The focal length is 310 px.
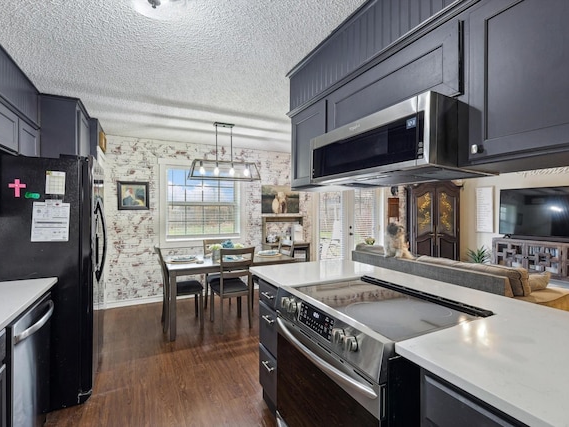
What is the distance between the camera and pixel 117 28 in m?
1.82

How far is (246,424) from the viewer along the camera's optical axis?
195 cm

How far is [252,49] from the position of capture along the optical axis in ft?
6.90

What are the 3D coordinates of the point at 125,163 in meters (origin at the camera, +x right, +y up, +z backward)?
(-2.32, 0.73, -4.39)

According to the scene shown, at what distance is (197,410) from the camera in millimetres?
2081

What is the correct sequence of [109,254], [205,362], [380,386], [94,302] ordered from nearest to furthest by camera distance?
[380,386] < [94,302] < [205,362] < [109,254]

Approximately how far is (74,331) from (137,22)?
204cm

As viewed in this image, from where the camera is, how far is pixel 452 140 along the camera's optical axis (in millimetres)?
1287

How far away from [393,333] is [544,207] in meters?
5.00

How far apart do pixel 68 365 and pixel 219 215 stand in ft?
10.5

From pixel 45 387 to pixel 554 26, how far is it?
308cm

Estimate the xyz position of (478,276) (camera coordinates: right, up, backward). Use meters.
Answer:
(1.35, -0.44, -2.19)

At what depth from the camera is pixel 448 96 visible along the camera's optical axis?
1.29m

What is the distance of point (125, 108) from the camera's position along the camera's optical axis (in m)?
3.21

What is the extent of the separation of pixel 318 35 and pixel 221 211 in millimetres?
3522

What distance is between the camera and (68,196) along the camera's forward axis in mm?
2045

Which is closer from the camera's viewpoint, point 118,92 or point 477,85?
point 477,85

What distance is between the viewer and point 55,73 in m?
2.39

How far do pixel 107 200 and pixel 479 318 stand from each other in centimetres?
447

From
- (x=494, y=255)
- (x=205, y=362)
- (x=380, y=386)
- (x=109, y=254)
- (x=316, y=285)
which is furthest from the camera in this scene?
(x=494, y=255)

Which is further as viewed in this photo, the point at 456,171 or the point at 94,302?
the point at 94,302

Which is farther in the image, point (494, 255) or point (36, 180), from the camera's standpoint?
point (494, 255)

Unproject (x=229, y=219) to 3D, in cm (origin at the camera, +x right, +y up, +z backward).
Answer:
(-93, -10, -513)
